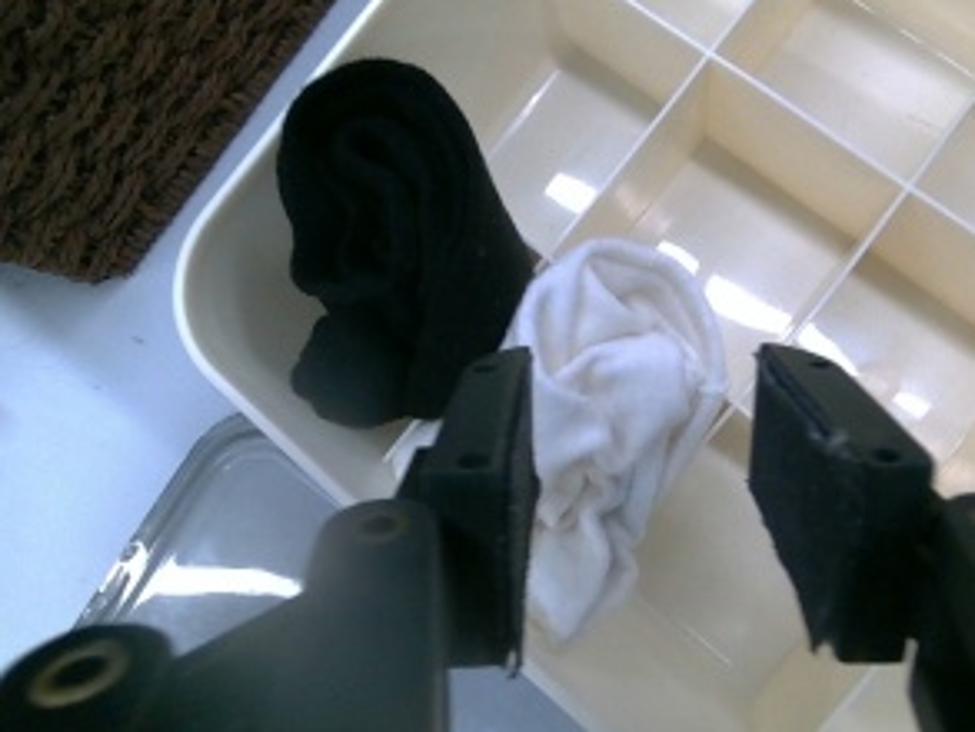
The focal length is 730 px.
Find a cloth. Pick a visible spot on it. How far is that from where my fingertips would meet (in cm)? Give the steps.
Where the fingertips would meet: at (638, 403), depth: about 11.2 cm
Cloth: at (414, 257), depth: about 15.4 cm
Ahead = object depth - fingertip depth = 15.4 - 11.2 = 4.2 cm
Right of the fingertips: about -4.4 cm
Down from the fingertips: about -2.9 cm
Total distance = sqrt(ahead^2 + right^2 + down^2) = sqrt(4.2^2 + (-4.4)^2 + (-2.9)^2) = 6.7 cm
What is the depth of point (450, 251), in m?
0.148
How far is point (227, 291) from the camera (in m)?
0.169
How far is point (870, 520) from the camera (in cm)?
7.3
